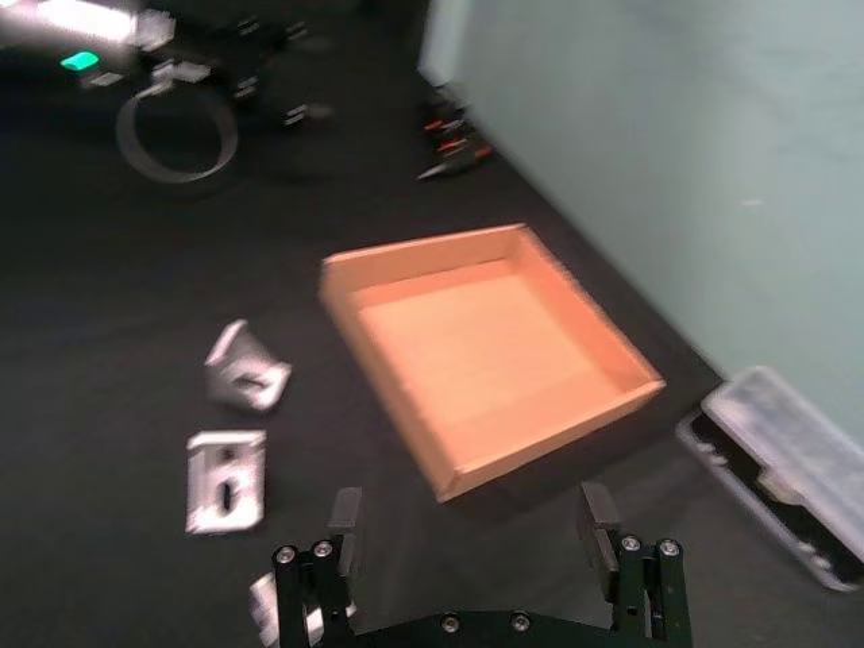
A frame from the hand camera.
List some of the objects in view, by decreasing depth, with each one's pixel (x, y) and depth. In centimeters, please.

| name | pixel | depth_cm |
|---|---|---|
| orange cardboard box | [488, 358] | 44.3 |
| silver metal bracket | [165, 74] | 40.1 |
| clear plastic case | [806, 459] | 40.0 |
| silver metal bracket | [239, 373] | 35.9 |
| silver metal bracket | [226, 470] | 30.8 |

